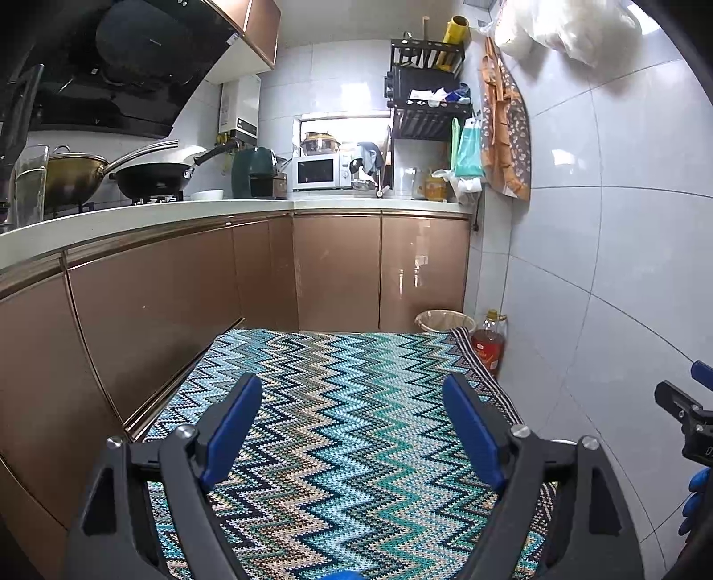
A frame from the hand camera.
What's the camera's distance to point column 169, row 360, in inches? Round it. The depth is 20 inches.
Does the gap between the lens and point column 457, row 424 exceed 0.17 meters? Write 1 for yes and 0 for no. 0
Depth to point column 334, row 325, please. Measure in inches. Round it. Roughly 60 inches.
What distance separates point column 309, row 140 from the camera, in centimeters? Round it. Maybe 172 centimeters.
